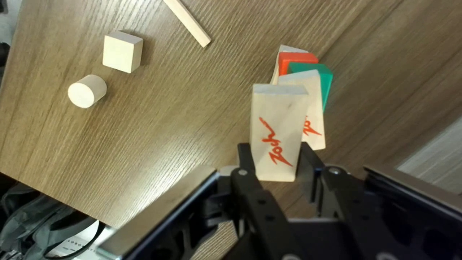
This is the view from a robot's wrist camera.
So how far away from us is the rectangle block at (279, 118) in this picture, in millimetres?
Looks like 151 millimetres.
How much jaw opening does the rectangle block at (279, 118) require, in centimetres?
Somewhere near 3.0 centimetres.
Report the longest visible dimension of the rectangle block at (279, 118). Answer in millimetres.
Best guess, 61 millimetres.
